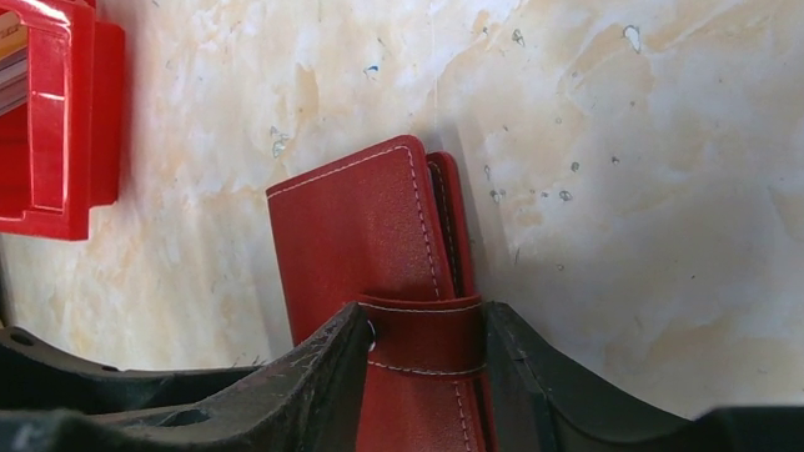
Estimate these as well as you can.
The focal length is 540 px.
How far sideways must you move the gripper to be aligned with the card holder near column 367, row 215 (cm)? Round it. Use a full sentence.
With respect to the gripper tips, the lateral displacement of the card holder near column 367, row 215 is 2 cm to the left.
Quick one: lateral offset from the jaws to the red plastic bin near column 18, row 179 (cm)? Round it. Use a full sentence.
I need to move sideways to line up with the red plastic bin near column 18, row 179, and the move is 24 cm to the left.
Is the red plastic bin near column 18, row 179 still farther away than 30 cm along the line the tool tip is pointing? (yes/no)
no
